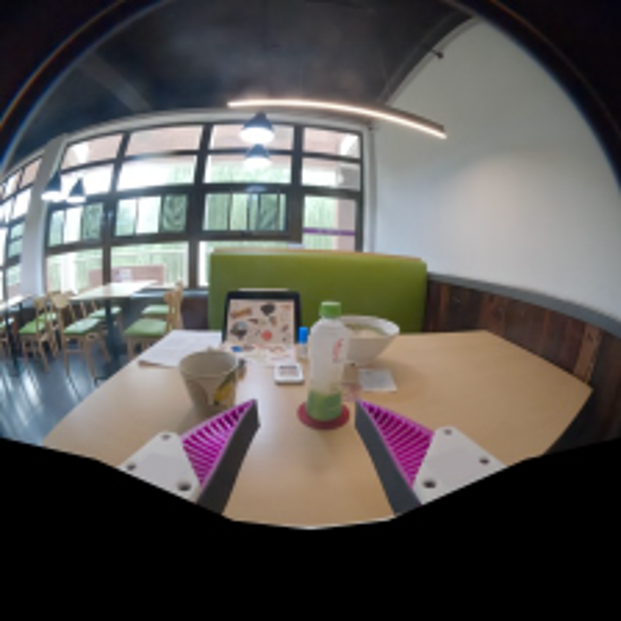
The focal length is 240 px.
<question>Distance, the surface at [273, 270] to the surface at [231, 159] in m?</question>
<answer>About 2.52m apart.</answer>
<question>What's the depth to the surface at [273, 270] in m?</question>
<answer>Its depth is about 1.31m.</answer>
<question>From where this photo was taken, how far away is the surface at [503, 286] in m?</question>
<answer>Roughly 0.79m from the viewpoint.</answer>
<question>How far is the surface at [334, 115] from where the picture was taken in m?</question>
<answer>Looks like 2.59m.</answer>
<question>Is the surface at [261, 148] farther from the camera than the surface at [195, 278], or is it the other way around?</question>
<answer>The surface at [195, 278] is deeper.</answer>
